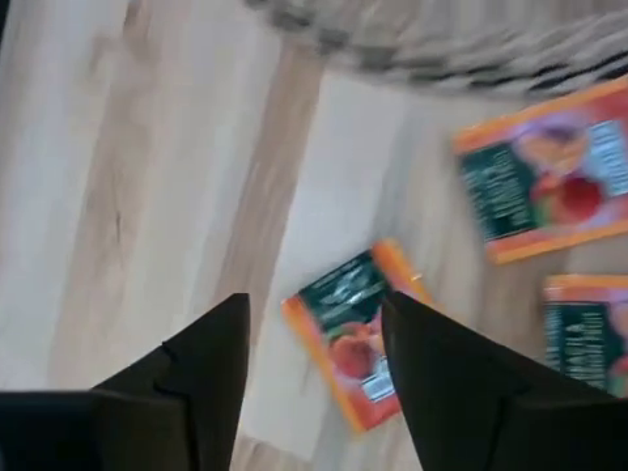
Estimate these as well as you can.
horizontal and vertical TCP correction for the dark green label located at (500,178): Right 0.091 meters, then up 0.016 meters
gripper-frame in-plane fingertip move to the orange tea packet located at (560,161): Right 0.115 meters, then up 0.024 meters
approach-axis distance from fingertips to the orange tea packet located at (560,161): 0.092 meters
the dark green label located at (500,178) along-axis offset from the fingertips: 0.095 meters
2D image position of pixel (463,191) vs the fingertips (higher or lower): Higher
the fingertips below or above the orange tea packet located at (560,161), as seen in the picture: Below
